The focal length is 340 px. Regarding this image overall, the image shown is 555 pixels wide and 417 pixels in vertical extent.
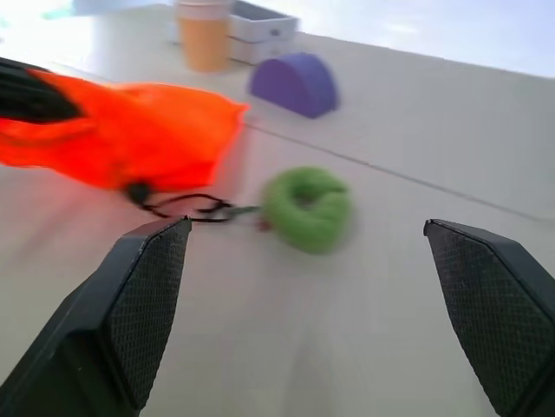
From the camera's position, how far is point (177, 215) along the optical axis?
23.7cm

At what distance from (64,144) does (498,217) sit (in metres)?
0.296

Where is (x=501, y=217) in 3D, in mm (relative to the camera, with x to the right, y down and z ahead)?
(164, 6, 243)

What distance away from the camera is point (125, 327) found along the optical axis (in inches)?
2.44

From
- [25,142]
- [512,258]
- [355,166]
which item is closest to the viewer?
[512,258]

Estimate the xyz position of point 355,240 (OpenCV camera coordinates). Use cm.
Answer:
(5.4, 2.0, 22.1)

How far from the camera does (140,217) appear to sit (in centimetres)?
23.6

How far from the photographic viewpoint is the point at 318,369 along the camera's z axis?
0.514 ft

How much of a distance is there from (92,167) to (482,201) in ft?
0.919

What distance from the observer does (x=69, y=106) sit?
0.205m

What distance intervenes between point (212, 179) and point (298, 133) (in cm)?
11.0

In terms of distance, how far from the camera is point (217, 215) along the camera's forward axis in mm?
238

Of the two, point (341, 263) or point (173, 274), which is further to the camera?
point (341, 263)

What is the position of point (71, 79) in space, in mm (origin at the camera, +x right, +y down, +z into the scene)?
(-117, -75, 198)

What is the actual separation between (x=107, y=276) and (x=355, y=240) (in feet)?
0.586

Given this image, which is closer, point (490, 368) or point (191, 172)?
point (490, 368)

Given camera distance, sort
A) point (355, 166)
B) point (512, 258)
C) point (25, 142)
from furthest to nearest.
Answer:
1. point (355, 166)
2. point (25, 142)
3. point (512, 258)

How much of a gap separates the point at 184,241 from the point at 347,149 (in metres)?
0.243

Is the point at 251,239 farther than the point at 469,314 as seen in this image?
Yes

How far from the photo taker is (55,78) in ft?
0.646

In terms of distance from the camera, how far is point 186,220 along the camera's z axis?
100 millimetres

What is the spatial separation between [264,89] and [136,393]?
14.89 inches

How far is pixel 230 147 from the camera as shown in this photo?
315mm
